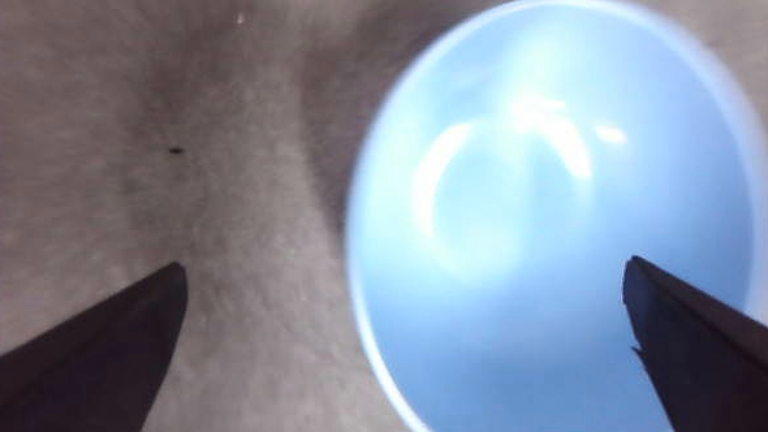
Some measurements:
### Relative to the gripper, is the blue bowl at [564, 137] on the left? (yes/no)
no

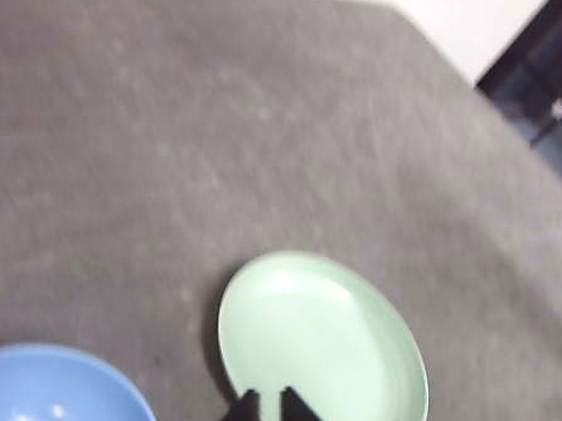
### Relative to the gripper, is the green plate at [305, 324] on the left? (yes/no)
no

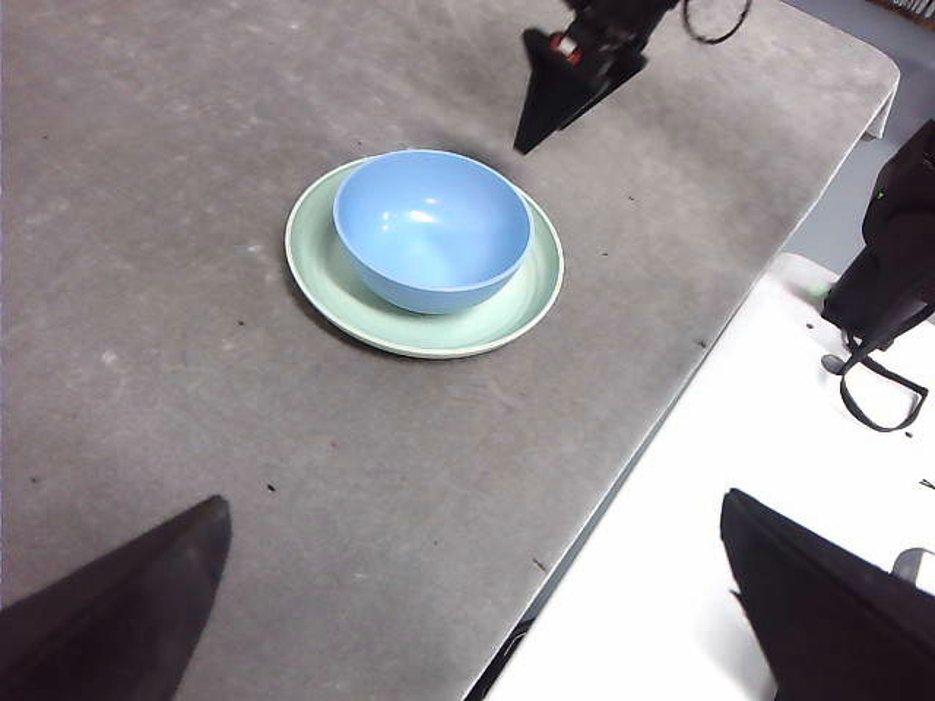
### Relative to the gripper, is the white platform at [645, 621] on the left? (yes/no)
no

